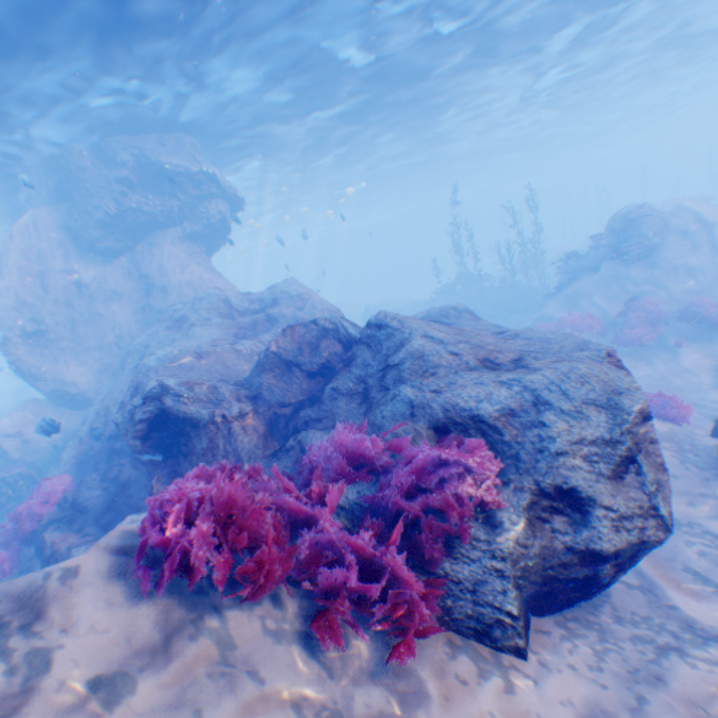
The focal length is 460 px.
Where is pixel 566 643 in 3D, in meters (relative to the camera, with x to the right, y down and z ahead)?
(2.02, 2.78, 4.37)

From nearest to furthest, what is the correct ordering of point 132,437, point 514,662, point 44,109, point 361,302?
1. point 514,662
2. point 132,437
3. point 44,109
4. point 361,302

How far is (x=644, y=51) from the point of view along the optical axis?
1067 inches

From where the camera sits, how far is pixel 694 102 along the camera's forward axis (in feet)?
153

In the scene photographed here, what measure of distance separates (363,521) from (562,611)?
253 cm

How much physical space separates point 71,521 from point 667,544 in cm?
1064

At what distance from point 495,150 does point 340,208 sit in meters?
18.1

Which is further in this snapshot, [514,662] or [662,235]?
[662,235]

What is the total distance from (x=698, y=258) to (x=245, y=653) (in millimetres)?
21041

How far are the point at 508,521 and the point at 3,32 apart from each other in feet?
52.9

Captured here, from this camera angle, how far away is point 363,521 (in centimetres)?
442

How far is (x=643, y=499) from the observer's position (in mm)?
4787

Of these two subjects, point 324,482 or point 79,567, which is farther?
point 324,482

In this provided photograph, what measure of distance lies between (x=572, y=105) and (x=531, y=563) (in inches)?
1543

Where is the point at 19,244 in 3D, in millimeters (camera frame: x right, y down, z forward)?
(-14024, -4669, 19448)

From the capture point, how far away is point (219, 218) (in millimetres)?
21507

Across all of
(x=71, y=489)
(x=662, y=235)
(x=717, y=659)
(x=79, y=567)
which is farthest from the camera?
(x=662, y=235)

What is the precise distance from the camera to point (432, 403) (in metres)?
5.93

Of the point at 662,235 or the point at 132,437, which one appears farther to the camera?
the point at 662,235

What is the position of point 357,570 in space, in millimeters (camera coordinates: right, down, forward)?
(-11, 1893, 4021)

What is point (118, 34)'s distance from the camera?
13.3 meters

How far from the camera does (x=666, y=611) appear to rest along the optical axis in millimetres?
5016

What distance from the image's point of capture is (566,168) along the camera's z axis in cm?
7540
